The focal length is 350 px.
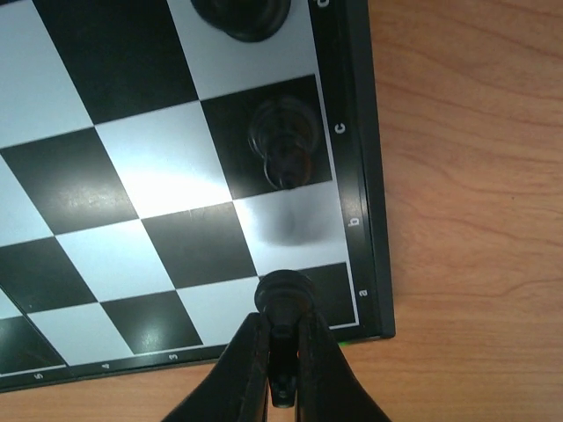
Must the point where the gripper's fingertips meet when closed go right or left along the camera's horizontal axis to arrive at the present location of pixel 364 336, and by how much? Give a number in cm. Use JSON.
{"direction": "right", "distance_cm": 3.3}

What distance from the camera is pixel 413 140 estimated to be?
0.116 metres

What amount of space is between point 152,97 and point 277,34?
3.7 centimetres

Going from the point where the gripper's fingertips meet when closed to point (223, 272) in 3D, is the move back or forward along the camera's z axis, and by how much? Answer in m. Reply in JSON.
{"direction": "forward", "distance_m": 0.029}

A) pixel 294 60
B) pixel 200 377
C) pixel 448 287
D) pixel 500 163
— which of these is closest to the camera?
pixel 294 60

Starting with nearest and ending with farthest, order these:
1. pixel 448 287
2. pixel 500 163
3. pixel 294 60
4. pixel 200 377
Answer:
pixel 294 60
pixel 500 163
pixel 448 287
pixel 200 377

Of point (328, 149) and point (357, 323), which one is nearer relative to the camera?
point (328, 149)

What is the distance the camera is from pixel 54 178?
4.16 inches

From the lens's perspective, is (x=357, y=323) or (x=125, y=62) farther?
(x=357, y=323)

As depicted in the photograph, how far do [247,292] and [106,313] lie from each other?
0.188 feet

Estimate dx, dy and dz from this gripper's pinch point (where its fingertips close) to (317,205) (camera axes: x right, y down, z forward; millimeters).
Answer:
(10, -35, 14)

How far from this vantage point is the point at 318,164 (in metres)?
0.103

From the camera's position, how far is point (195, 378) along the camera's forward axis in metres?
0.181

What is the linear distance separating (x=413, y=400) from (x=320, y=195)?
149mm

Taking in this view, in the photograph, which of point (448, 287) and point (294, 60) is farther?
point (448, 287)

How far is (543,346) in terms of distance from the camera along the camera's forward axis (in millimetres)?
167

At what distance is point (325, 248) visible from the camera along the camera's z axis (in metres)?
0.118

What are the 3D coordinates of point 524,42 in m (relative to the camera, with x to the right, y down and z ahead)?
(0.072, -0.050, 0.101)

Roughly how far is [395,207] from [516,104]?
51mm

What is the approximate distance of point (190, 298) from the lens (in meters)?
0.130

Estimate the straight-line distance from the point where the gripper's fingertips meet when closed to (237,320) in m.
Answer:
0.046

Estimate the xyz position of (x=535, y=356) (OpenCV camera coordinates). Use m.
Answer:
(0.126, 0.073, 0.170)

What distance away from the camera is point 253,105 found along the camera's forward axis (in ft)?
0.310

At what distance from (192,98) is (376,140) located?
53mm

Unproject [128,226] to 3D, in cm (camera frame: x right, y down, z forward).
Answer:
(-5.1, 0.5, 11.4)

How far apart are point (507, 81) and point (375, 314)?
9.2cm

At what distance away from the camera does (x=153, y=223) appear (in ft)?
0.373
